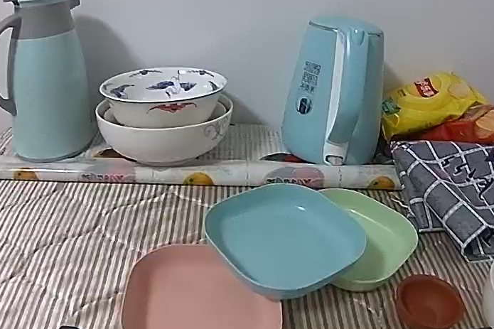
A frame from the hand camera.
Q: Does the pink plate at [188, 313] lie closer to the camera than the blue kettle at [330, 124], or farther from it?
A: closer
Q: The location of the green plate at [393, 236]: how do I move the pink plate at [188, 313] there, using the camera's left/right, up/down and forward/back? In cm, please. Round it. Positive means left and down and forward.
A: (-22, -6, 11)
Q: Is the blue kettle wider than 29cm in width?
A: no
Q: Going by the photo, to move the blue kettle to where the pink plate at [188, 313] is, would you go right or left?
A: left
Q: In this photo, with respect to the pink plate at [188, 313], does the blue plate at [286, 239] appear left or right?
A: right
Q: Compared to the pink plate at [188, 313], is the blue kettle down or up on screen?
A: up
